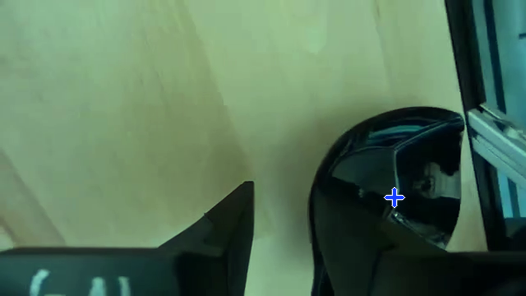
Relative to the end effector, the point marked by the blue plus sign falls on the right.
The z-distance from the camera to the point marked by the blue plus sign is 12cm.
